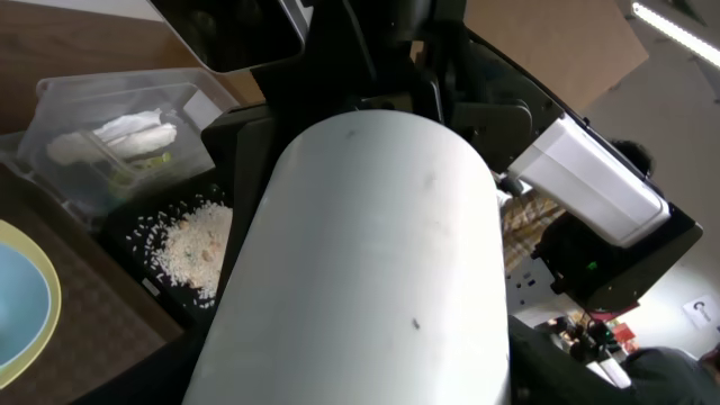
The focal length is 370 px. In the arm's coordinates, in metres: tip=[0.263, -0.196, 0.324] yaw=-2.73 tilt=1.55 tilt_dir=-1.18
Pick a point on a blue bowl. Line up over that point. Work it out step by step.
Blue bowl: pixel (24, 285)
Spot straight below the gripper: (359, 332)
Error right in the picture ~ -0.103 m
Error up in the picture ~ 0.166 m
Picture right, in the arm's axes = (cos(yaw), sin(yaw)) = (cos(-2.73), sin(-2.73)) = (-0.916, -0.400)
Picture up, in the arm's axes = (-sin(yaw), cos(yaw)) = (0.400, -0.916)
Move = error right * picture right + error up * picture up = -0.103 * (-0.916, -0.400) + 0.166 * (0.400, -0.916) = (0.161, -0.111) m
New position = tip + move = (0.263, -0.196) + (0.161, -0.111) = (0.424, -0.307) m
Length of the move = sqrt(0.161**2 + (-0.111)**2) = 0.196 m
Lined up before moving (within 0.02 m)? 0.196 >= 0.02, so no
